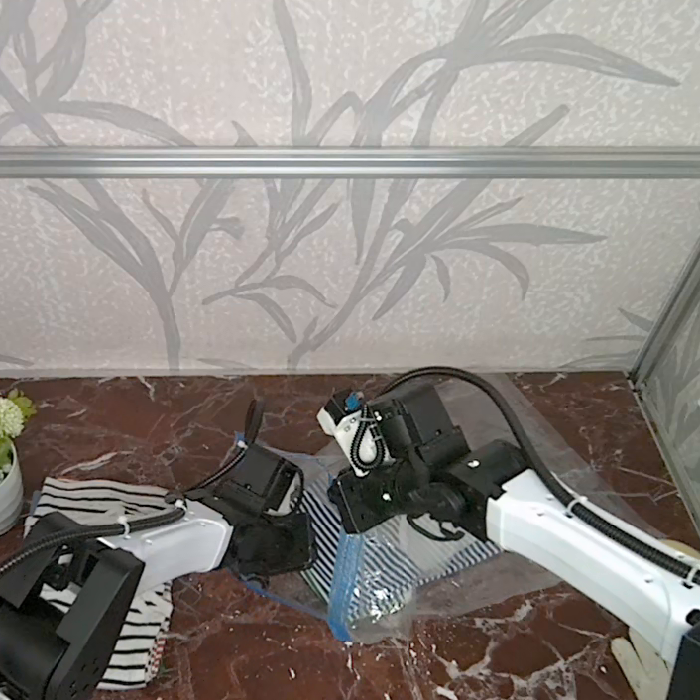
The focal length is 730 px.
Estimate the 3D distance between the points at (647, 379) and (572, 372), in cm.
12.5
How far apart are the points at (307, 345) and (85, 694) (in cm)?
80.1
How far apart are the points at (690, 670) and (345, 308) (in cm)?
81.7
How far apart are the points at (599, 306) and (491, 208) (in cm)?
28.0
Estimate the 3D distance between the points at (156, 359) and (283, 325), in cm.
22.9
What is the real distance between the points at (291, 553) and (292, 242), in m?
0.476
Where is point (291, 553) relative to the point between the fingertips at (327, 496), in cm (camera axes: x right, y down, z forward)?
-4.2, 7.1, 1.6
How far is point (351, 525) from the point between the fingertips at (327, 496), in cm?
11.1
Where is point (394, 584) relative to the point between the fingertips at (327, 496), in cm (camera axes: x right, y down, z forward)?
9.5, 12.3, 8.9
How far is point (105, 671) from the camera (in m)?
0.563
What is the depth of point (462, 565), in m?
0.993
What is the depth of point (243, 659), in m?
0.919
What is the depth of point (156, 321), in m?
1.194
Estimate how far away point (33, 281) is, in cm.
113.0
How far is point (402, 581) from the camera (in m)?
0.964
